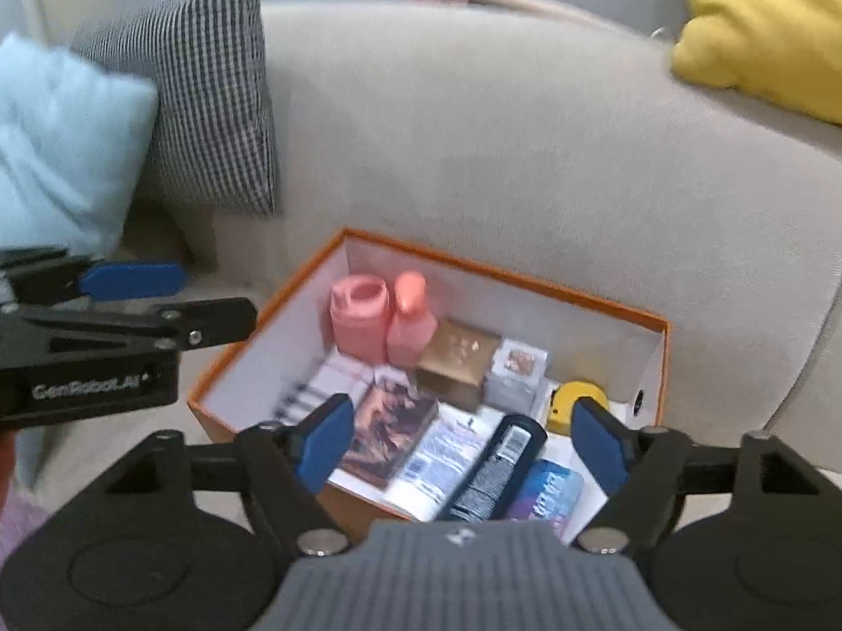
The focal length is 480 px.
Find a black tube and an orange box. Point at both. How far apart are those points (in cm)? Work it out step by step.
Black tube: pixel (495, 467), depth ≈ 35.4 cm
Orange box: pixel (654, 365), depth ≈ 34.4 cm
Difference across the image ≈ 14.6 cm
Depth difference = 35.4 − 34.4 = 1.0 cm
Total distance = √(difference across the image² + depth difference²) = √(14.6² + 1.0²) = 14.6 cm
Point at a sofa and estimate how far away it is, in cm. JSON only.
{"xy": [537, 149], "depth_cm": 34.1}
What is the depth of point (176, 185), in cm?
40.0
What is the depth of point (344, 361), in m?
0.43
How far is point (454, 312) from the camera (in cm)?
40.3
